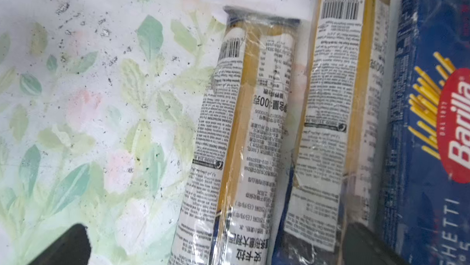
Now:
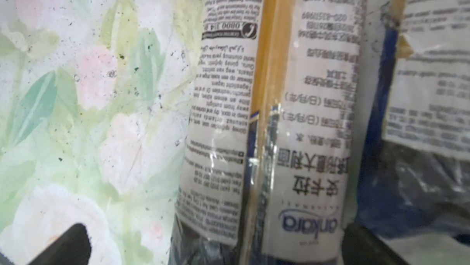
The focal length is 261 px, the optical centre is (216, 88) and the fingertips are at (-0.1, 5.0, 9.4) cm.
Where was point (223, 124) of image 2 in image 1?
[201, 216]
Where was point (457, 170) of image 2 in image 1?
[312, 250]
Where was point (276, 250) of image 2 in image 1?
out of view
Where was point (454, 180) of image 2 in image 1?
[311, 256]
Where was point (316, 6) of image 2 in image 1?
[253, 155]
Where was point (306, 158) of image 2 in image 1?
[244, 239]
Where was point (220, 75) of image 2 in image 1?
[201, 188]
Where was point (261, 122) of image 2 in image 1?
[222, 217]
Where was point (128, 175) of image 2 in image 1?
[134, 241]
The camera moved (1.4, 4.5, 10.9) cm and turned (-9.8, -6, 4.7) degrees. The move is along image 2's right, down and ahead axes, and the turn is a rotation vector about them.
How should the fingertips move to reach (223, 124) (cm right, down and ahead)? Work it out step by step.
Same point in image 1: (201, 216)
Lens distortion: small, but non-square pixels can throw off triangulation
Estimated depth: about 11.7 cm
Right of the camera = (x - centre x) * depth / focal length = (223 - 216) * 11.7 / 261 = 0.3 cm
Down from the camera = (y - centre y) * depth / focal length = (124 - 88) * 11.7 / 261 = 1.6 cm
From the fingertips = (right, down, depth) - fingertips = (0.3, 1.6, 11.7) - (-0.1, 5.0, 9.4) = (0.4, -3.4, 2.3) cm
Between the fingers? no
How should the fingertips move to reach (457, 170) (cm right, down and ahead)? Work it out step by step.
Same point in image 1: (312, 250)
Lens distortion: small
Without the rotation = (312, 250) rotated by (9.8, 6, -4.7) degrees = (346, 190)
Shift in x = 346 - 457 = -111 px
Pixels from centre = 346 - 216 = 130 px
Depth = (focal length * move right - pixels from centre * move ahead) / shift = (261 * 1.4 - 130 * 10.9) / (-111) = (365.4 - 1417) / (-111) = -1051.6 / (-111) = 9.5 cm
Right of the camera: about 8.9 cm
Down from the camera: about 2.8 cm
From the fingertips = (right, down, depth) - fingertips = (8.9, 2.8, 9.5) - (-0.1, 5.0, 9.4) = (9.0, -2.2, 0.1) cm
Between the fingers? no
